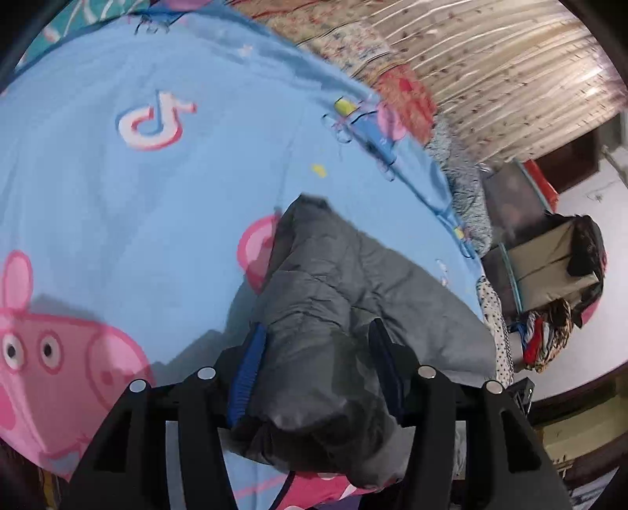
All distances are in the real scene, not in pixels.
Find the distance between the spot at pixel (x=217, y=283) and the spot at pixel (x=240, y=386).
9.9 cm.

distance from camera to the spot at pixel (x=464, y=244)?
75.3 cm.

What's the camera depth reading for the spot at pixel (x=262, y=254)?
19.4 cm.

